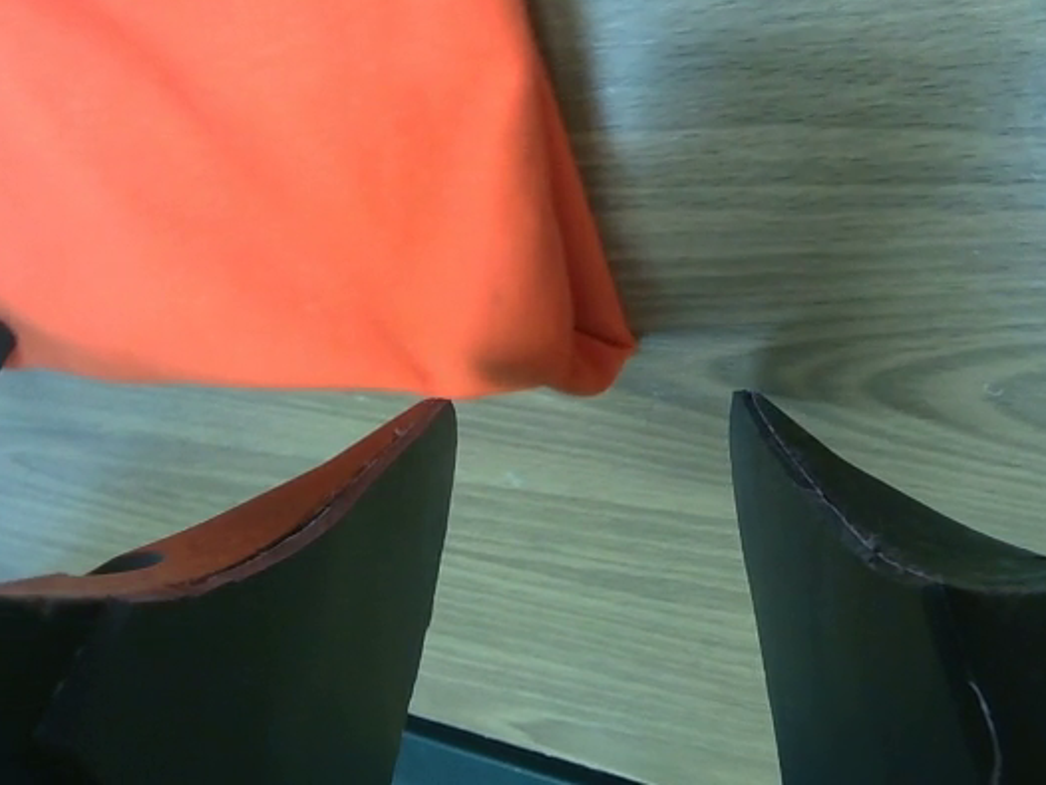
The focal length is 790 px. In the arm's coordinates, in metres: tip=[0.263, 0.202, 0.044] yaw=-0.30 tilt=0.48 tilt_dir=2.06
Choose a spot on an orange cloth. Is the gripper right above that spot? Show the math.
Orange cloth: at (277, 163)
Spot straight below the gripper: (608, 386)
Offset right in the image: about -0.070 m
Offset up in the image: about 0.039 m
Image right, in the arm's axes = (cos(yaw), sin(yaw)) = (cos(-0.30), sin(-0.30)) = (0.955, -0.296)
Image up, in the arm's axes = (-sin(yaw), cos(yaw)) = (0.296, 0.955)
Move = offset right * image right + offset up * image up = -0.070 * (0.955, -0.296) + 0.039 * (0.296, 0.955) = (-0.055, 0.058) m
New position = tip + move = (0.263, 0.202) + (-0.055, 0.058) = (0.208, 0.260) m
Distance to move = sqrt((-0.055)^2 + 0.058^2) = 0.080 m
Lined up (within 0.02 m)? 0.080 >= 0.02, so no
